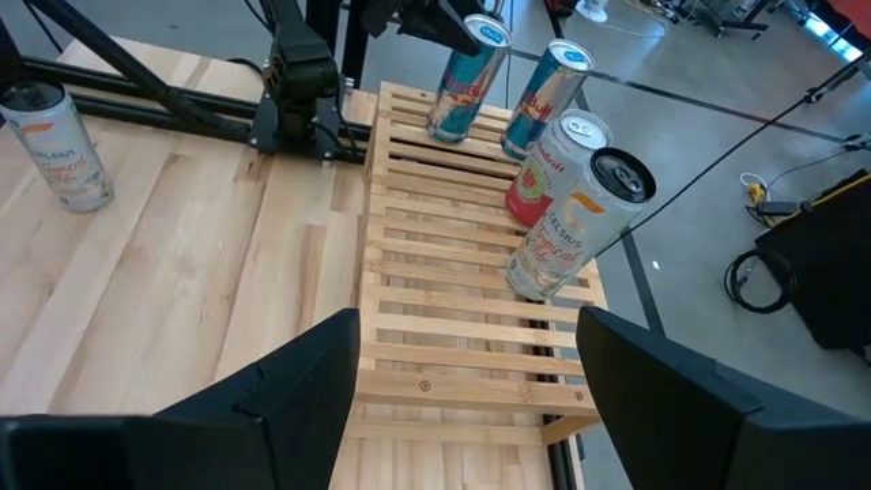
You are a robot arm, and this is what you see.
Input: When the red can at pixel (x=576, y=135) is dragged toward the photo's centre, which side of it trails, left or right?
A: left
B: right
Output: B: right
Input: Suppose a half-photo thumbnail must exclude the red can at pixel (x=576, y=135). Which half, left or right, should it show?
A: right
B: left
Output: B: left
